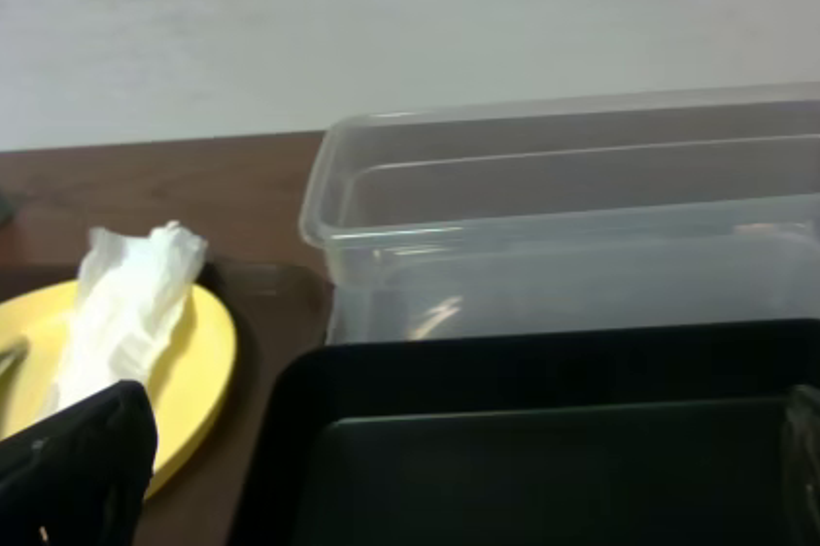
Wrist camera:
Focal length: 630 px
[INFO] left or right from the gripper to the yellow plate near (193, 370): left
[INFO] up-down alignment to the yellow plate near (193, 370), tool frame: 5.6 in down
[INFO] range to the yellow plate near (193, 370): 13.0 in
